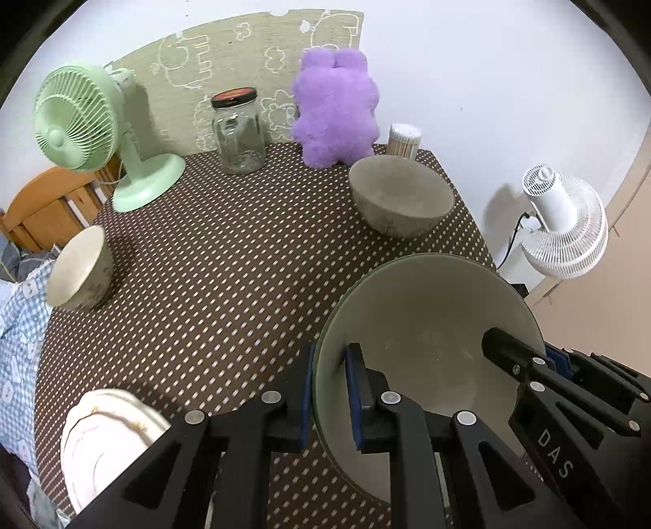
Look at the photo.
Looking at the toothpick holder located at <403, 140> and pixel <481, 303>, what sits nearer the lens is pixel <481, 303>.
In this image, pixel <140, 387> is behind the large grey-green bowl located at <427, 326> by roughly 5.4 cm.
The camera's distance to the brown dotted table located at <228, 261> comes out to 27.6 cm.
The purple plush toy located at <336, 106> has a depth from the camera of 30.3 cm.
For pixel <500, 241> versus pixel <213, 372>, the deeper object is pixel <500, 241>.
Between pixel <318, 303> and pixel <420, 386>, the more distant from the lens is pixel <318, 303>.
